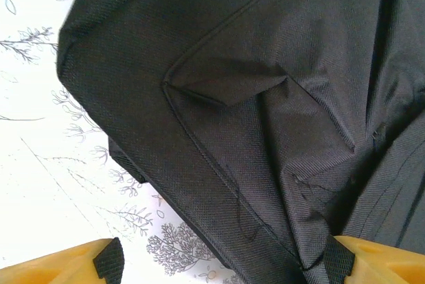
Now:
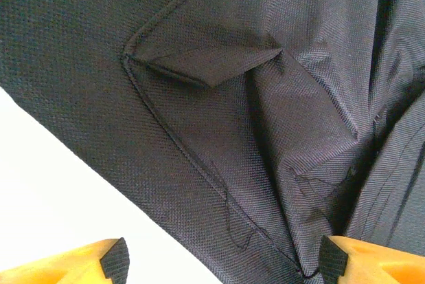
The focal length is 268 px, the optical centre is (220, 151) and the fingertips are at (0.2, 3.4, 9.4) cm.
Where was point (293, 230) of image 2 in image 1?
[293, 226]
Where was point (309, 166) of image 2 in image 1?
[310, 173]
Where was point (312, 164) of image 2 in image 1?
[312, 171]
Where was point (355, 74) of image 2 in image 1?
[354, 96]
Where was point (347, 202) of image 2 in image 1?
[345, 207]
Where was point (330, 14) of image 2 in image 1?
[330, 46]
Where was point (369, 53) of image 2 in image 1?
[367, 78]
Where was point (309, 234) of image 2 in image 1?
[308, 231]
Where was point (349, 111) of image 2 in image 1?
[346, 127]
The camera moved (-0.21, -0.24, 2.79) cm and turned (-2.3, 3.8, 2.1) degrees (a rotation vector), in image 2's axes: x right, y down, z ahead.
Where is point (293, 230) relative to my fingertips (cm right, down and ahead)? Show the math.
Match in image 1: (293, 226)
Lens distortion: small
Corrected for the turn = (293, 226) rotated by (2.3, -3.8, -2.1) degrees = (276, 211)
Disparity in y = 211 - 230 = -19 px
Pixels from centre = 211 - 151 = 60 px
Depth = (focal length * move down - pixels from centre * move ahead) / disparity = (268 * (-0.24) - 60 * 2.79) / (-19) = (-64.32 - 167.4) / (-19) = -231.72 / (-19) = 12.2 cm
Right of the camera = (x - centre x) * depth / focal length = (293 - 220) * 12.2 / 268 = 3.3 cm
Down from the camera = (y - centre y) * depth / focal length = (230 - 151) * 12.2 / 268 = 3.6 cm
From the fingertips = (right, down, depth) - fingertips = (3.3, 3.6, 12.2) - (0.2, 3.4, 9.4) = (3.1, 0.2, 2.8) cm
Between the fingers? no
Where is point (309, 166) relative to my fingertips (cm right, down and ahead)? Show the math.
Match in image 1: (310, 173)
Lens distortion: small
Corrected for the turn = (310, 173) rotated by (2.3, -3.8, -2.1) degrees = (291, 159)
Disparity in x = 291 - 309 = -18 px
Pixels from centre = 291 - 220 = 71 px
Depth = (focal length * move right - pixels from centre * move ahead) / disparity = (268 * (-0.21) - 71 * 2.79) / (-18) = (-56.28 - 198.09) / (-18) = -254.37 / (-18) = 14.1 cm
Right of the camera = (x - centre x) * depth / focal length = (309 - 220) * 14.1 / 268 = 4.7 cm
Down from the camera = (y - centre y) * depth / focal length = (166 - 151) * 14.1 / 268 = 0.8 cm
From the fingertips = (right, down, depth) - fingertips = (4.7, 0.8, 14.1) - (0.2, 3.4, 9.4) = (4.5, -2.6, 4.7) cm
Between the fingers? no
